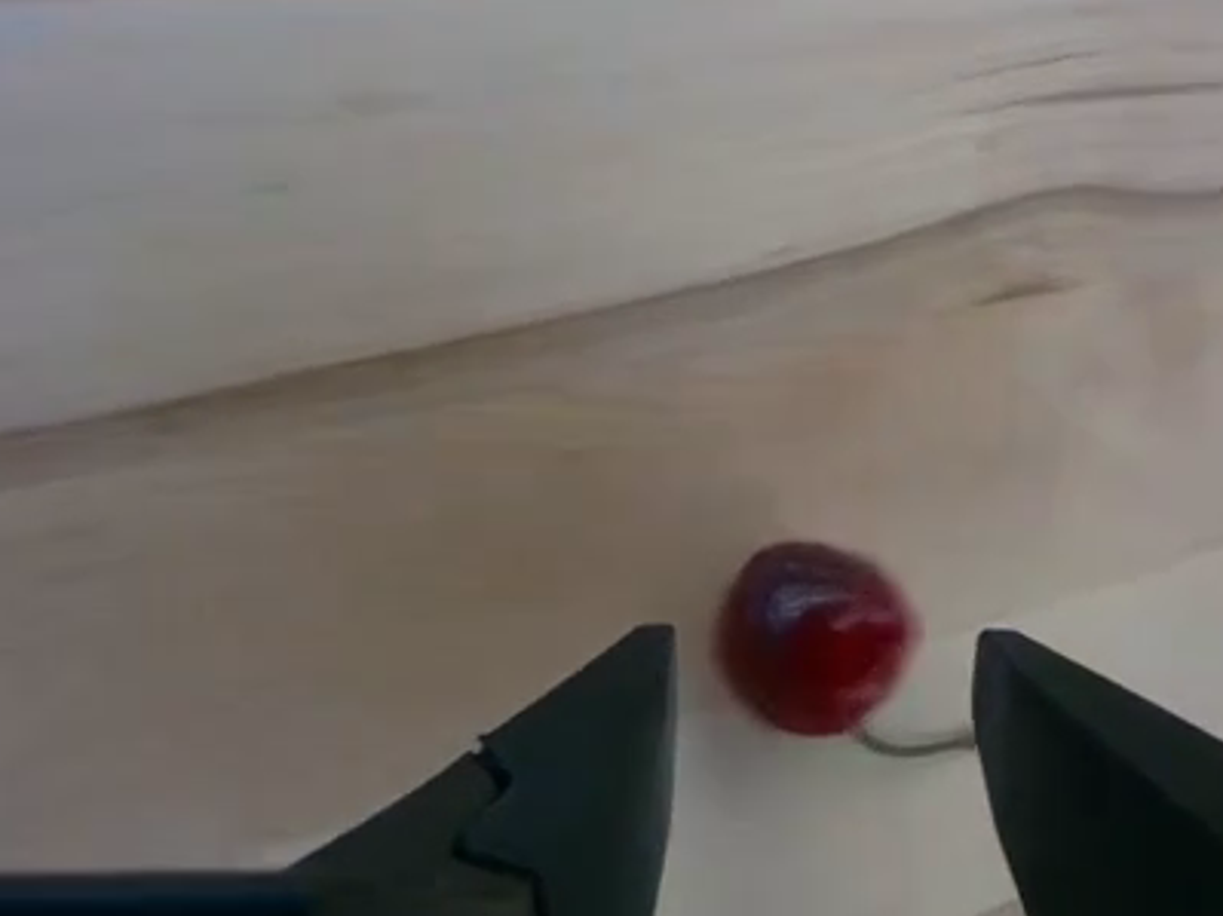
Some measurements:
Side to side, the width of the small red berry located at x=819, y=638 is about 2 centimeters.
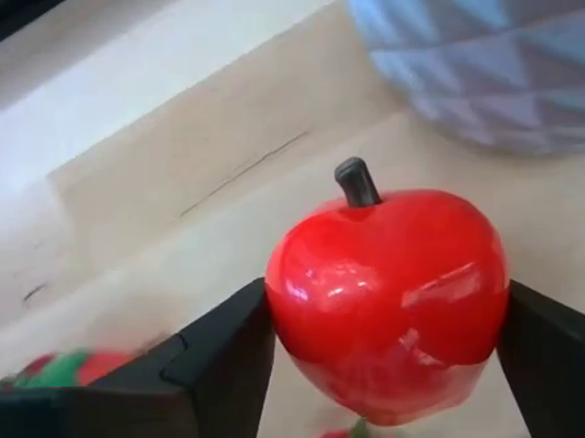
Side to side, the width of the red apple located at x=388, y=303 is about 5 centimeters.
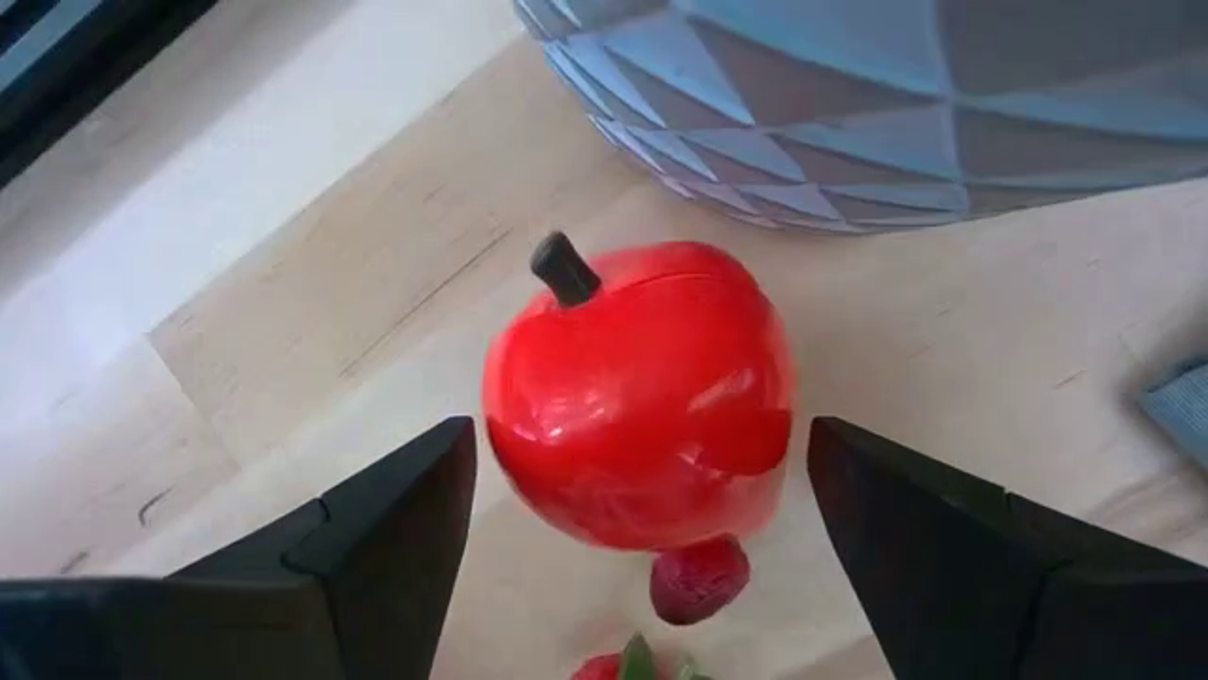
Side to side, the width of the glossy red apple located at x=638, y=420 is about 5 centimeters.
